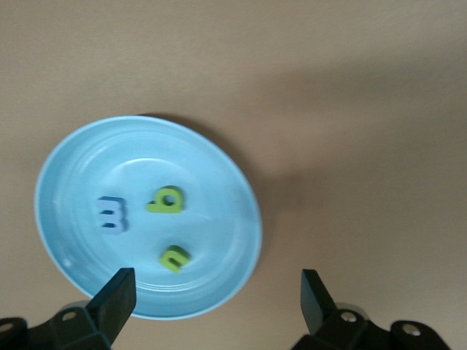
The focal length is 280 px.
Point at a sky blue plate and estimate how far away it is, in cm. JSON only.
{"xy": [220, 241], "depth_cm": 26.8}
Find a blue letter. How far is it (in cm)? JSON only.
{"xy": [112, 213], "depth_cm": 26.3}
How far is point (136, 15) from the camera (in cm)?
21.5
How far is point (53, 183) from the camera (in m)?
0.247
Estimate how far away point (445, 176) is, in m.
0.238
